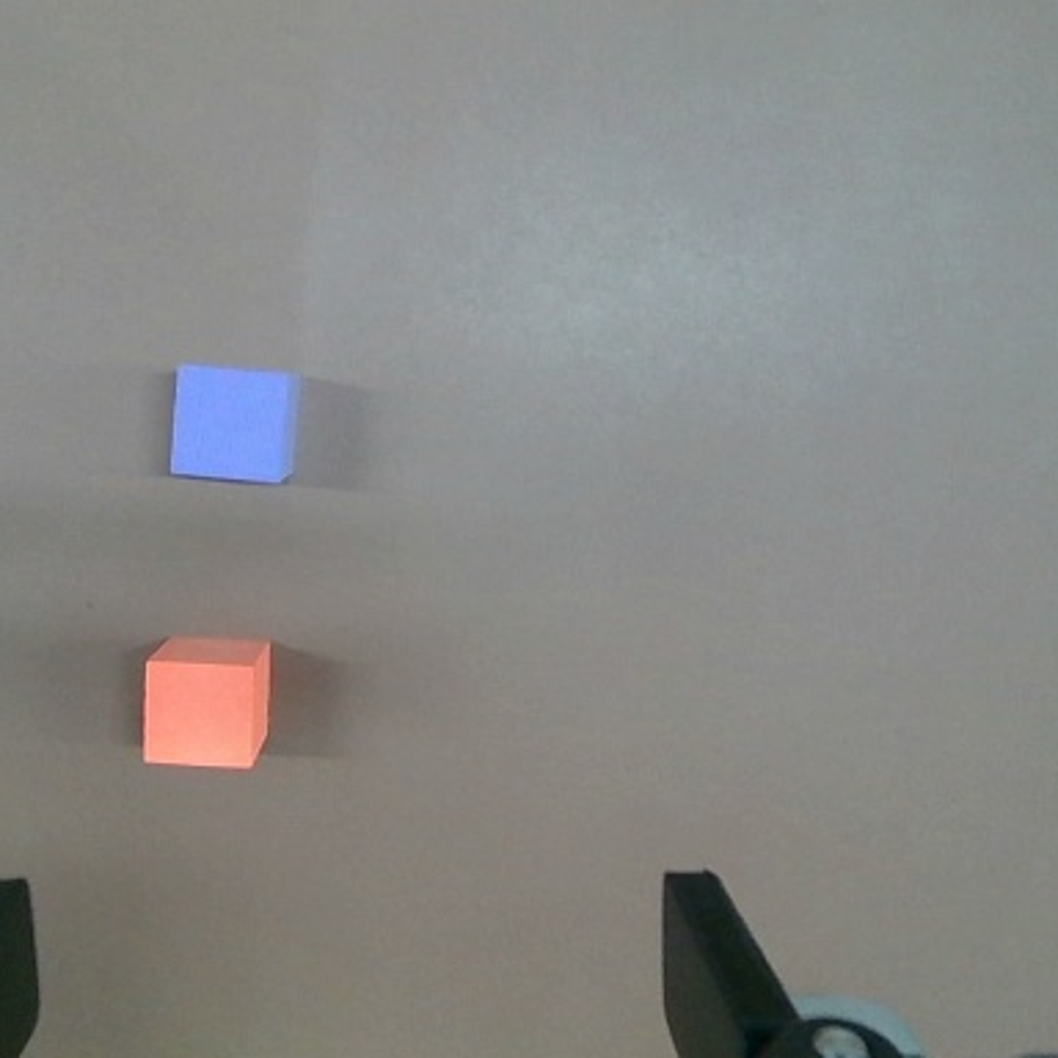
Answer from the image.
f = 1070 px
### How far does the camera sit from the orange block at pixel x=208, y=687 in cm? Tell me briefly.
Close to 60.0 cm.

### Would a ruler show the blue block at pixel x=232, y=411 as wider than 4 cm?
yes

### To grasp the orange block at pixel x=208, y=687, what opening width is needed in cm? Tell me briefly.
Around 6.8 cm, I'd say.

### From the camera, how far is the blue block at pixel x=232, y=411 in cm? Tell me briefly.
About 57.6 cm from the camera.

